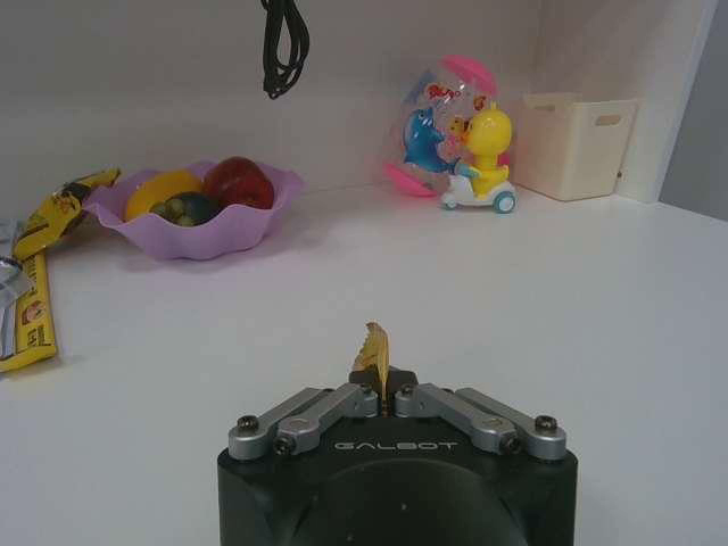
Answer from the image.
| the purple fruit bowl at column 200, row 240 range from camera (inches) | 16 |
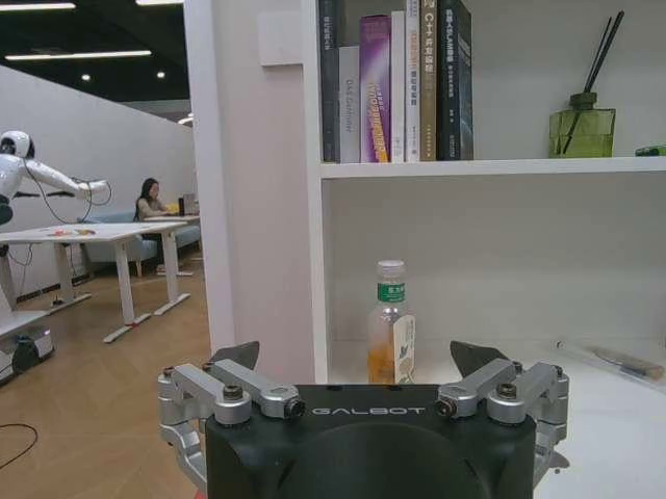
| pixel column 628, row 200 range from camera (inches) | 30 |
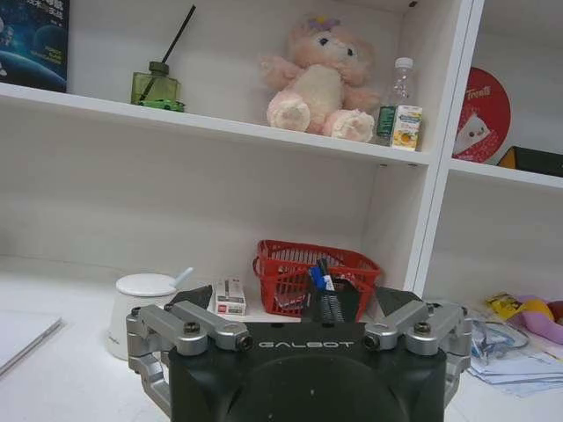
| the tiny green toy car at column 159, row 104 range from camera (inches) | 20 |
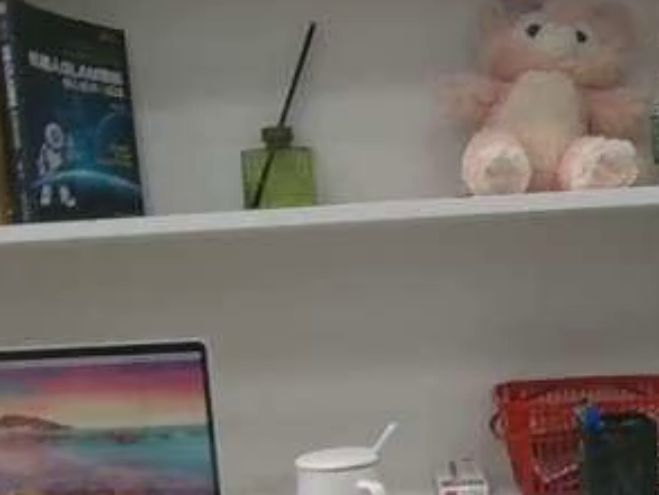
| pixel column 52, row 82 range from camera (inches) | 43 |
